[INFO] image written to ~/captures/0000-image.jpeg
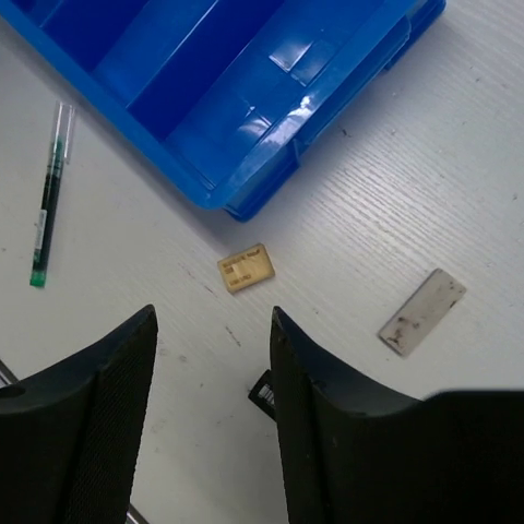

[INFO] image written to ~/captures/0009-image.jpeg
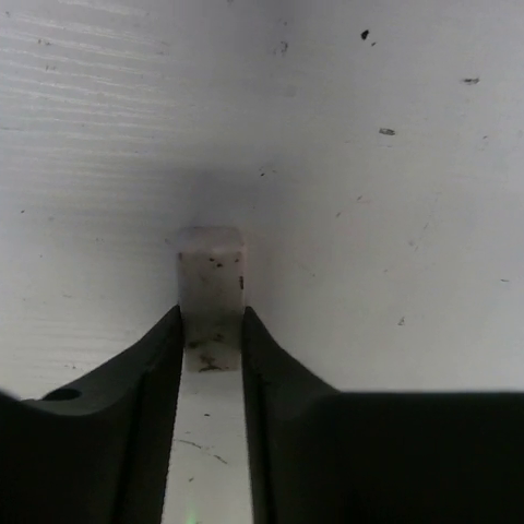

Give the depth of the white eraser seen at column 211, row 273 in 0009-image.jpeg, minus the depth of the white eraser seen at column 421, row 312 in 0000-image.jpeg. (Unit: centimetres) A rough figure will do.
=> -13 centimeters
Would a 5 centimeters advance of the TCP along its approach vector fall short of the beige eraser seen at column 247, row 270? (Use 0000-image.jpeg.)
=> Yes
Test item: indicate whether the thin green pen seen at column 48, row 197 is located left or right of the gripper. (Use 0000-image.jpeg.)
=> Left
